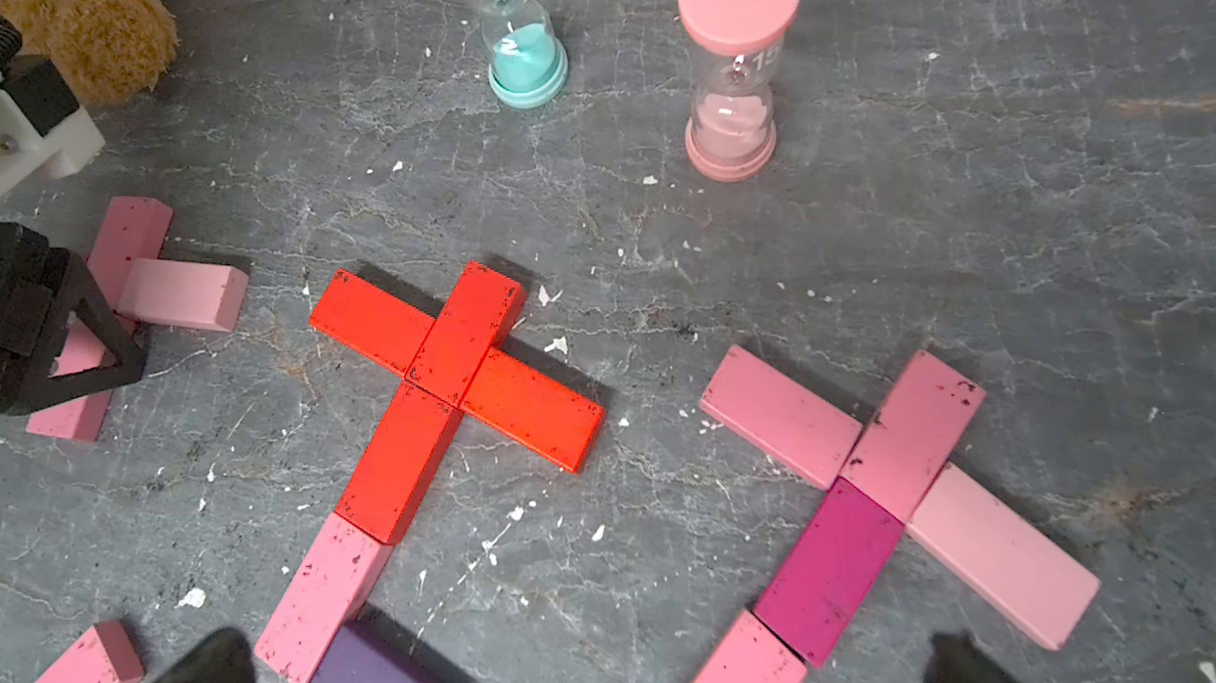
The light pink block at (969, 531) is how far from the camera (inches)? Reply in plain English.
Looking through the camera, the light pink block at (969, 531) is about 10 inches away.

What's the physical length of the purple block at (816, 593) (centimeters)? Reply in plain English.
Measured end to end, the purple block at (816, 593) is approximately 6 centimeters.

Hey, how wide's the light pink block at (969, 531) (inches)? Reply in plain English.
A gripper closing on the light pink block at (969, 531) needs an opening of about 1 inch.

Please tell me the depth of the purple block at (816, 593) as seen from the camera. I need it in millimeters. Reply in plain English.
The purple block at (816, 593) has a depth from the camera of 253 millimeters.

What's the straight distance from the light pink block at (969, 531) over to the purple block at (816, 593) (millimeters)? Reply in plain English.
Going straight from the light pink block at (969, 531) to the purple block at (816, 593) covers 61 millimeters.

